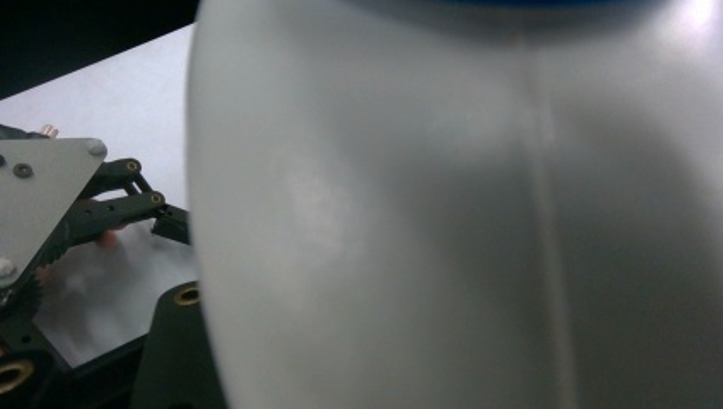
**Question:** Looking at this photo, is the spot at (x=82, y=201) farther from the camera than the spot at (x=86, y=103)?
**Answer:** no

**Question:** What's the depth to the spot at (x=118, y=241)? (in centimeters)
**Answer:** 24.6 cm

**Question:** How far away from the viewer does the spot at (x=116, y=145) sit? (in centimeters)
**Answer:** 29.3 cm

